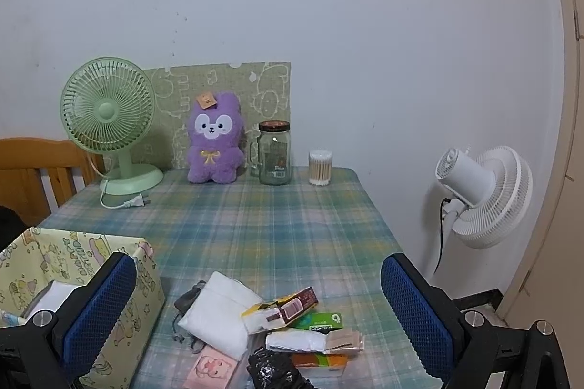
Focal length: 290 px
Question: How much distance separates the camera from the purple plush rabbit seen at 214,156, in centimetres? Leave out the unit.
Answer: 67.7

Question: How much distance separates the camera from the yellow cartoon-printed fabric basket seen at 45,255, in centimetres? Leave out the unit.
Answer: 31.8

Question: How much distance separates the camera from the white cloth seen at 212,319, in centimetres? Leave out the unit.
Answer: 25.4

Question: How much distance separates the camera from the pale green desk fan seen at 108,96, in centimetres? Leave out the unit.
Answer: 54.3

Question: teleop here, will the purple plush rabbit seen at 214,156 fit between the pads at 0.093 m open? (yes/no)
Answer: No.

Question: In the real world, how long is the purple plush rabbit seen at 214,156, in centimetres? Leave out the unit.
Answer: 18.5

